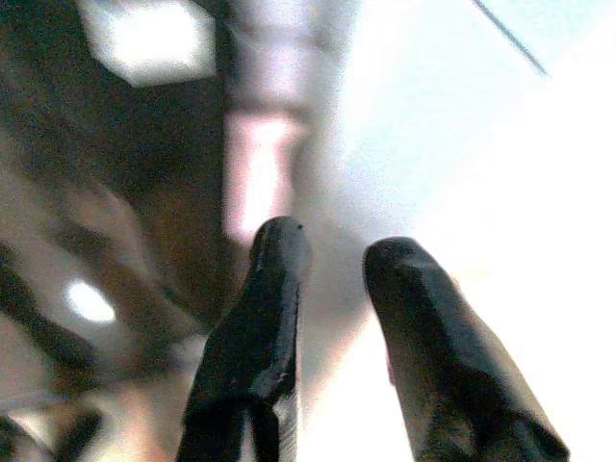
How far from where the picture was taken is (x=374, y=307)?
0.096 metres

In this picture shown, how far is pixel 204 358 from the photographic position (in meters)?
0.060

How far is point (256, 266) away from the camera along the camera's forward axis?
77mm

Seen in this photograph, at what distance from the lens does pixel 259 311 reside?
0.208ft

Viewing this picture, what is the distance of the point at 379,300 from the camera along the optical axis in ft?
0.295

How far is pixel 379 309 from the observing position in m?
0.091
